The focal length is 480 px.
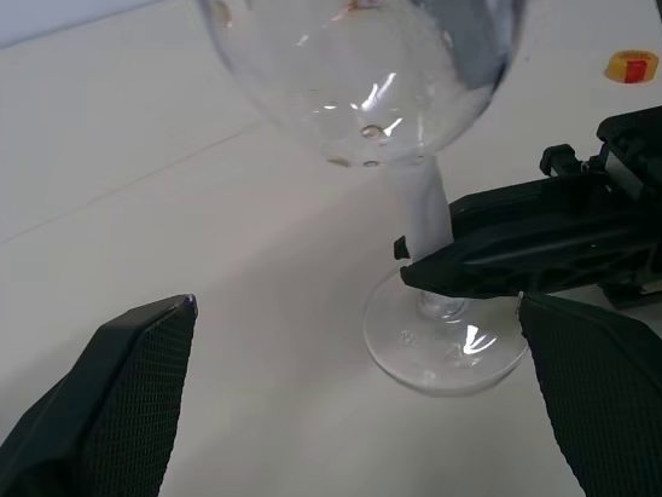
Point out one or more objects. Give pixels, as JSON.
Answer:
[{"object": "wine glass", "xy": [370, 57]}]

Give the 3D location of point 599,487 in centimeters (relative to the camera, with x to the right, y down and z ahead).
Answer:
(4.2, 3.8, 7.4)

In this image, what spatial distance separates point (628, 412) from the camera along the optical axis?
6.8 cm

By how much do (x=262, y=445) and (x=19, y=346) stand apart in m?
0.126

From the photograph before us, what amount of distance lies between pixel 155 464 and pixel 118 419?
1.5 centimetres

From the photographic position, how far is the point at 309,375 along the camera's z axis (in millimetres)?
187

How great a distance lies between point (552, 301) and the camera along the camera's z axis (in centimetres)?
9.5

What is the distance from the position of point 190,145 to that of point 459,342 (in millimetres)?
226

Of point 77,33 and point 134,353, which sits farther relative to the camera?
point 77,33

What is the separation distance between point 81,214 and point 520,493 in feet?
0.862

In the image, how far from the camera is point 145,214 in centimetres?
27.3

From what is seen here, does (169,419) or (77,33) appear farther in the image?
(77,33)

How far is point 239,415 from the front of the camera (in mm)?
175

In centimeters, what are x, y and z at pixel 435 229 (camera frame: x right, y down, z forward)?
(3.6, -0.6, 16.7)

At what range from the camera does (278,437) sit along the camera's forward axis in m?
0.168

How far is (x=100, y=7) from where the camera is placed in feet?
1.890

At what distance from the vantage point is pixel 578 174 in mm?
167

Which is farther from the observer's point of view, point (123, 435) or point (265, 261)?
point (265, 261)
